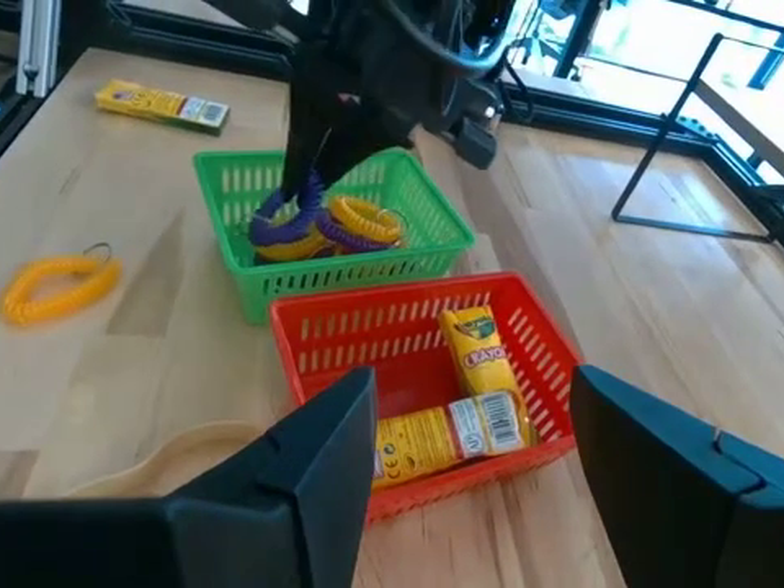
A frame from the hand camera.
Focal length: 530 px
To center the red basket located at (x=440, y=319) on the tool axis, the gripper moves 7mm to the left and 67mm down.
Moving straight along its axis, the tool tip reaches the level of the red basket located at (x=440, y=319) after 187mm.
